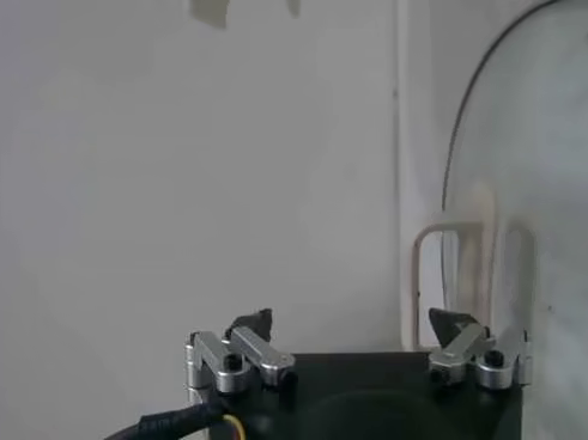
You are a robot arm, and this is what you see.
Q: I'd like the distance from the camera to the spot at pixel (484, 129). [centimetres]
A: Somewhere near 25.4 centimetres.
Q: Is the spot at pixel (428, 163) or is the spot at pixel (325, 75) the farther one from the camera?
A: The spot at pixel (325, 75) is deeper.
Q: Tell me the distance from the viewpoint to the spot at pixel (393, 291). [centimetres]
A: Depth: 61.9 centimetres.
Q: the spot at pixel (28, 79) vs the spot at pixel (532, 160), which is further away
A: The spot at pixel (28, 79) is further.
Q: What depth would a depth sensor at the camera report for the spot at pixel (138, 74), in centimetres?
A: I'd say 57.2 centimetres.
